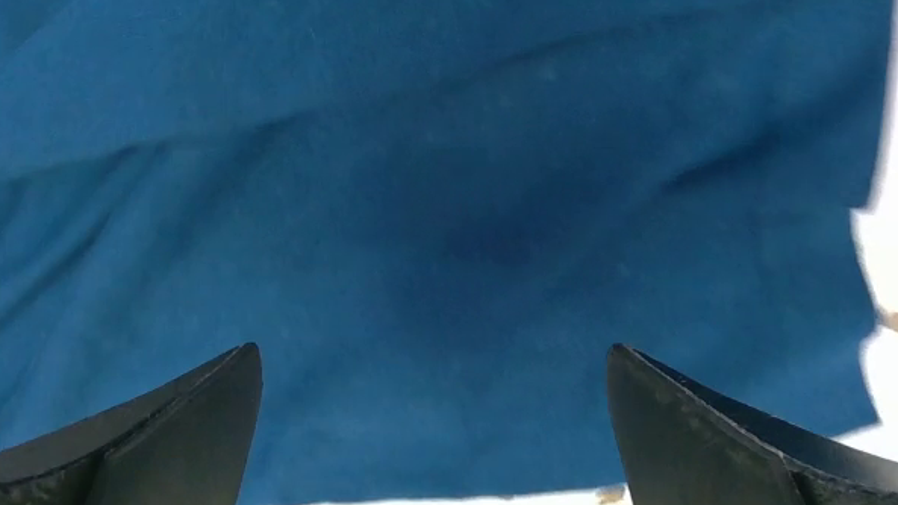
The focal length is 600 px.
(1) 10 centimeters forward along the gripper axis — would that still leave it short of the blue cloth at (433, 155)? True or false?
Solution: false
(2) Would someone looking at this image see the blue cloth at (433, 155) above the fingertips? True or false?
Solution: true
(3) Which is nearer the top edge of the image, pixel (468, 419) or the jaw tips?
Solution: the jaw tips
